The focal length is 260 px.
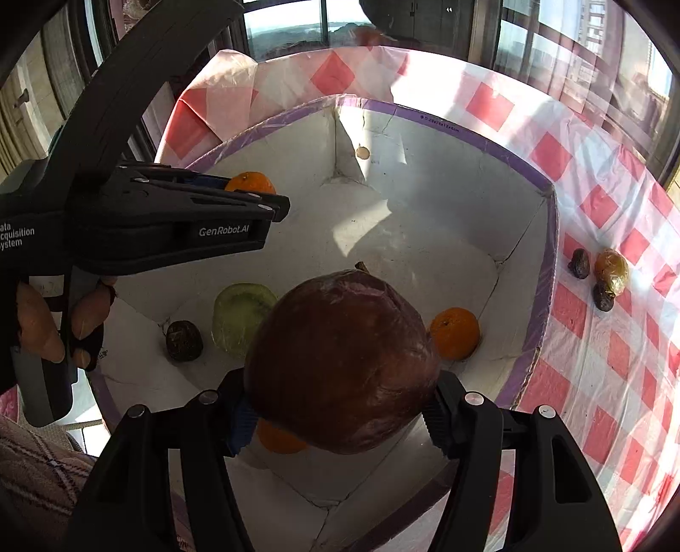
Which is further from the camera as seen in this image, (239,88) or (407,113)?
(407,113)

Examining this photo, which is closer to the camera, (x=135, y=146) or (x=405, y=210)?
(x=405, y=210)

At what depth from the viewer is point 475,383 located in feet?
0.431

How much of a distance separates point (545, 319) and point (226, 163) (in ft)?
0.846

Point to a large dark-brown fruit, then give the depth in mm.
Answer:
(342, 361), 60 mm

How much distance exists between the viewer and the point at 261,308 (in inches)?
7.80

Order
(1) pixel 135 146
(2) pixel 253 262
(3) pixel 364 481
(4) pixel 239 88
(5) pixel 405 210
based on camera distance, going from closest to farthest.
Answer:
1. (3) pixel 364 481
2. (4) pixel 239 88
3. (2) pixel 253 262
4. (5) pixel 405 210
5. (1) pixel 135 146

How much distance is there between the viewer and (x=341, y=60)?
24.0 centimetres

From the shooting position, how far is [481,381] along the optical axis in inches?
4.93

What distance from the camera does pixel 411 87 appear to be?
29.2 cm

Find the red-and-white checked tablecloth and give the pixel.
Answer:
[616, 353]

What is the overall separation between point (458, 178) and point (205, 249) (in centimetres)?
23.5

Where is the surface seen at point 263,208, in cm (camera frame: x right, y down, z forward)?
(-3.2, -3.1, 10.3)

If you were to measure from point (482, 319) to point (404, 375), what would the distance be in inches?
7.23

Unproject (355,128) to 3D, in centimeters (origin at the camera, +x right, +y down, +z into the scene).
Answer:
(1.6, -17.3, 25.7)

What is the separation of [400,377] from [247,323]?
158mm

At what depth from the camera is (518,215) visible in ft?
0.639

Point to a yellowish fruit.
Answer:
[611, 266]

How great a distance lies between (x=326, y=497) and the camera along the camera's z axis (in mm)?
147

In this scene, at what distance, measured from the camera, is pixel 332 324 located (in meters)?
0.065
